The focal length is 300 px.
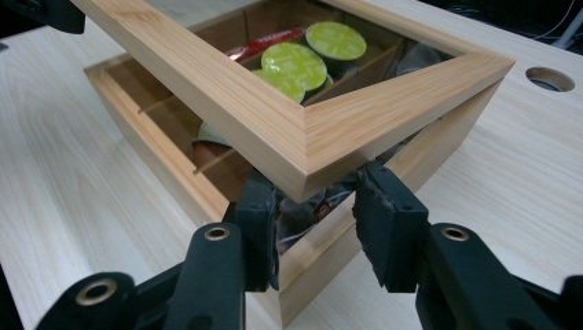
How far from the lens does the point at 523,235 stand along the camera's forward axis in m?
0.221

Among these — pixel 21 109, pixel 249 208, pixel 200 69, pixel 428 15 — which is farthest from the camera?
pixel 428 15

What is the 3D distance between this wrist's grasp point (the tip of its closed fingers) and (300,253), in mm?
41

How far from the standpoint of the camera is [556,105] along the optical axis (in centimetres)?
31.9

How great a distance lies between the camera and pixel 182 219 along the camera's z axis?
0.229 meters

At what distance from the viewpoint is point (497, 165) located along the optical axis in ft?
0.869

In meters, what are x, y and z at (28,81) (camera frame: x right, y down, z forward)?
(-0.305, -0.096, 0.344)

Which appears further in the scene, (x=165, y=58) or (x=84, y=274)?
(x=84, y=274)

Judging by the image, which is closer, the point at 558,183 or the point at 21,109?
the point at 558,183

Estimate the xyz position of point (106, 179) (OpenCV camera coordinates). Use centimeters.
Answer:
(-15.7, 1.3, 25.4)

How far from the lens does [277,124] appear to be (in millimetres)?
84

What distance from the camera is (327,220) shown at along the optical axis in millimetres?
142

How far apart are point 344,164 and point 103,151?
26.7 cm

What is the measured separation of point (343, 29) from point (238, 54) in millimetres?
96

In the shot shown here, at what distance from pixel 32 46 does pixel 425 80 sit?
490 millimetres

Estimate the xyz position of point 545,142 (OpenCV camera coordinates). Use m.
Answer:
(0.243, -0.021, 0.283)

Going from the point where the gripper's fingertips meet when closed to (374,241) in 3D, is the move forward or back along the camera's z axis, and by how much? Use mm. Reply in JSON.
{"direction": "back", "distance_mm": 32}

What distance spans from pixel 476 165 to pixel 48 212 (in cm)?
35.9

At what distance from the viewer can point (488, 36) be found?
16.28 inches

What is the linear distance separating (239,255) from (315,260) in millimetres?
80

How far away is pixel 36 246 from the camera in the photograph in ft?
0.705

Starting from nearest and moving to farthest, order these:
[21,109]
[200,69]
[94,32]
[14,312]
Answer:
[200,69]
[14,312]
[21,109]
[94,32]

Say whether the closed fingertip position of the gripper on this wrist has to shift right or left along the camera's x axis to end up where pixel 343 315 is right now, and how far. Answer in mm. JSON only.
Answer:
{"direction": "right", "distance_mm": 24}

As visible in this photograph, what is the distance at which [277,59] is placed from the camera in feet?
0.775

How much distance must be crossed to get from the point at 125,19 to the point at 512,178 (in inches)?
11.98

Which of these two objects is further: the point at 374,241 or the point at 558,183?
the point at 558,183

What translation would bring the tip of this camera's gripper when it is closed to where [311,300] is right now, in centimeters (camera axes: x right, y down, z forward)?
(0.4, 7.9, 7.7)
